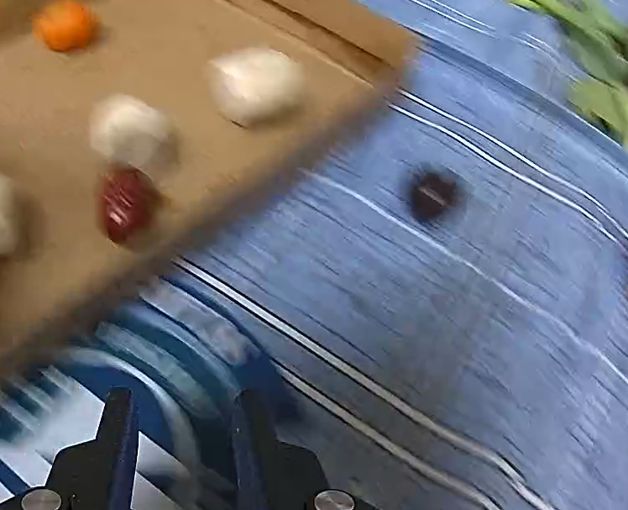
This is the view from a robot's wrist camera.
- Estimate the distance between the camera and the surface at (353, 166).
- 23.3 cm
- How far from the camera would you say the surface at (150, 7) is?
- 28.7 cm
- Say how far the surface at (191, 448) is from the surface at (49, 509).
- 9.2 cm
